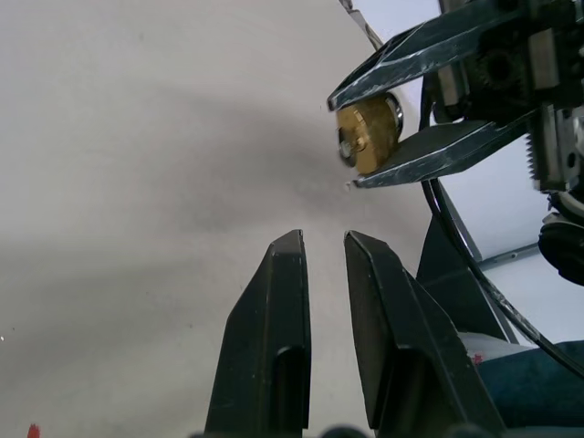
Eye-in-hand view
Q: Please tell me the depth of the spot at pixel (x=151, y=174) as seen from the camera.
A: Estimated at 20.1 cm.
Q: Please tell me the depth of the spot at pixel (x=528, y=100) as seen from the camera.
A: Estimated at 13.1 cm.
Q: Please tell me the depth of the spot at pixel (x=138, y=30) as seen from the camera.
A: Estimated at 24.0 cm.
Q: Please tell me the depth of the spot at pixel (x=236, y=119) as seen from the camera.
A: Estimated at 27.5 cm.
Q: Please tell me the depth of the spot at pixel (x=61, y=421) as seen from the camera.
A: Estimated at 13.0 cm.
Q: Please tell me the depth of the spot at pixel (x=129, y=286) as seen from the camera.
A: Estimated at 16.6 cm.
